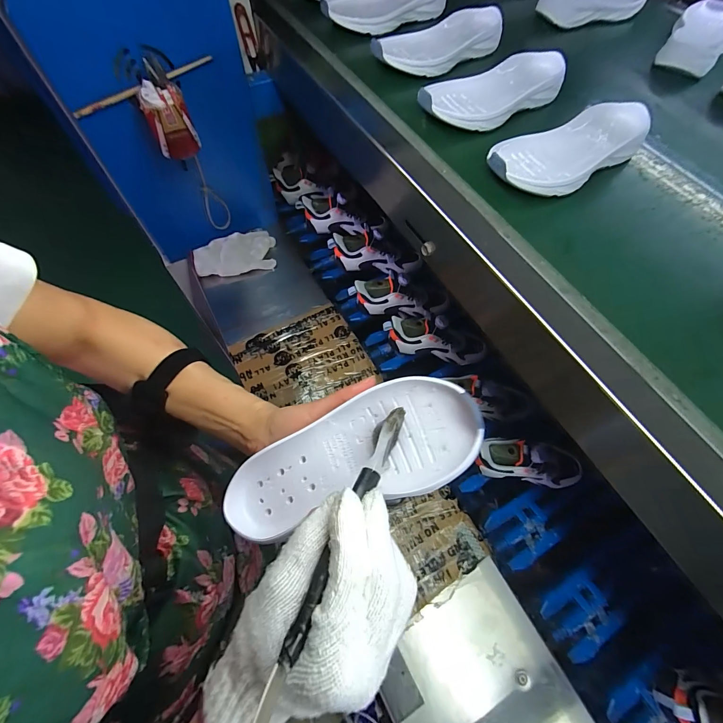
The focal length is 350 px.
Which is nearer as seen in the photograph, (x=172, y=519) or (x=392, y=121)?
(x=172, y=519)

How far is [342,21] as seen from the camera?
1.771 ft

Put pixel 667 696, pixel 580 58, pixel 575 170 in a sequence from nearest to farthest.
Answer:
pixel 575 170 < pixel 667 696 < pixel 580 58

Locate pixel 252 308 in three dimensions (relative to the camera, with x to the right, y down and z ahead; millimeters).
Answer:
(-295, -142, 954)

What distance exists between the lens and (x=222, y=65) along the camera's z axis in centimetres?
56.6

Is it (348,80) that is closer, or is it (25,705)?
(25,705)

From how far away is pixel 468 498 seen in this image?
825 millimetres

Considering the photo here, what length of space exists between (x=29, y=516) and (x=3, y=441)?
39mm

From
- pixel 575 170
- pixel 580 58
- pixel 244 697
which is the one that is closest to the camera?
pixel 244 697

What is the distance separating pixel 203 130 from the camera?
2.243 ft

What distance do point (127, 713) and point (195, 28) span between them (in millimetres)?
1102

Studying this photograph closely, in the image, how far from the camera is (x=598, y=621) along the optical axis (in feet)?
1.85

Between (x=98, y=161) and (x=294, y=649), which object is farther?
(x=98, y=161)

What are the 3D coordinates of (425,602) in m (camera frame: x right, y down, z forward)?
(0.096, 0.365, 0.537)

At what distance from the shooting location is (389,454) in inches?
11.07

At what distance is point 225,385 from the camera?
349mm

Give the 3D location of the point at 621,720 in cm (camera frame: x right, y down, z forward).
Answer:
(37.7, 52.2, 51.4)

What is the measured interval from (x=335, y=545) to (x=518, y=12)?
902mm

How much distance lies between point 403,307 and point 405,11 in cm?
48.2

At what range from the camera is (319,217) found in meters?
0.86

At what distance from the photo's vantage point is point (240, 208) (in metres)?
0.85

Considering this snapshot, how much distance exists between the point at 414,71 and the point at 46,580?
0.64 m

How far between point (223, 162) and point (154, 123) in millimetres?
215
